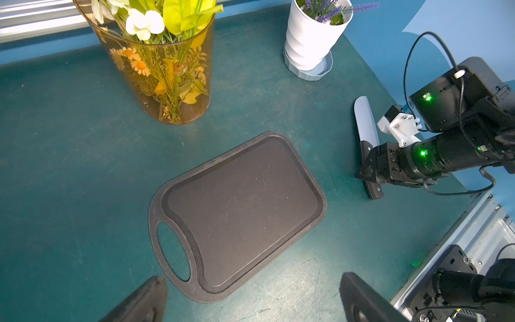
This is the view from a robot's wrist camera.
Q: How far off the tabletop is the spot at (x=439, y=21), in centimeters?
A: around 12.4 cm
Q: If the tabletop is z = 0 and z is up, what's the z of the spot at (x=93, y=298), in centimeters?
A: around 0.0 cm
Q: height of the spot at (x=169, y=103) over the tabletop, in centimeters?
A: around 5.0 cm
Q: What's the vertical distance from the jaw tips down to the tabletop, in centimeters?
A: around 22.8 cm
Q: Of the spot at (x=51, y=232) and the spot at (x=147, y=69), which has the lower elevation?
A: the spot at (x=51, y=232)
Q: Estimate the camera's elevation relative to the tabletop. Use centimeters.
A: around 33.1 cm
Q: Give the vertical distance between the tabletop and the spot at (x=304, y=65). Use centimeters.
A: around 2.6 cm
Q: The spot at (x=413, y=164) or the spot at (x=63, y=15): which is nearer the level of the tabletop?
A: the spot at (x=63, y=15)
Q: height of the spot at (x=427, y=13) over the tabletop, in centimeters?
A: around 11.8 cm
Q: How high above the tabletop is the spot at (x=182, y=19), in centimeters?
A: around 16.3 cm
